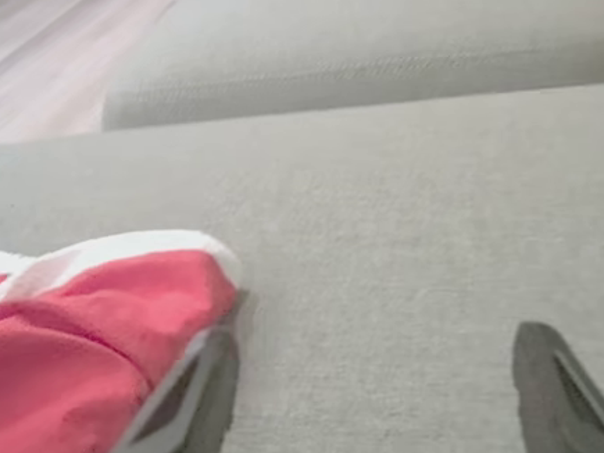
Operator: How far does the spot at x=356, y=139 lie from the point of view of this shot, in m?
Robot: 0.417 meters
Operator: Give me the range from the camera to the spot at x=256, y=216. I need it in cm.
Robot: 36.3 centimeters
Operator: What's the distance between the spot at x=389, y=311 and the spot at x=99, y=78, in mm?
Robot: 1671 millimeters
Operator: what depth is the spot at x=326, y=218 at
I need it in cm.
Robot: 34.5 centimeters
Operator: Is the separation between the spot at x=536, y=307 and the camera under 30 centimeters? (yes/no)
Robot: Yes
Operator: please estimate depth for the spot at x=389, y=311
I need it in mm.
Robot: 278 millimeters
